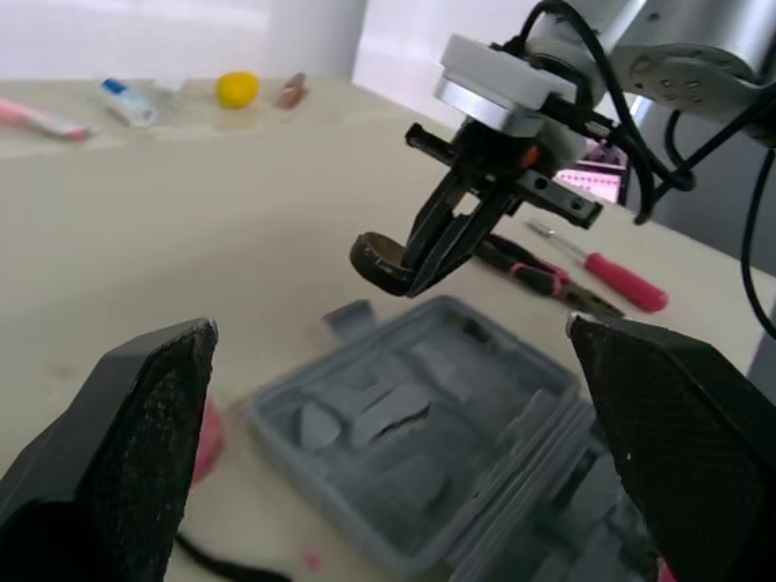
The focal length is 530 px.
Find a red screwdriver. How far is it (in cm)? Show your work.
Location: (631, 284)
Edges: (530, 222), (664, 307)
Span in pixels = √((664 - 530)² + (307 - 222)²) = 159 px
True span ≈ 16.7 cm
Distance from the camera = focal length · true span / span in pixels = 530 · 16.7 / 159 = 55.7 cm
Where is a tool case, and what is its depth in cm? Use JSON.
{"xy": [445, 442], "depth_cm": 28.8}
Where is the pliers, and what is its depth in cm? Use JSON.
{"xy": [501, 253], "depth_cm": 50.0}
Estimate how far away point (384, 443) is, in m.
0.275
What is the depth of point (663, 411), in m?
0.075
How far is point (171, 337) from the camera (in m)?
0.084
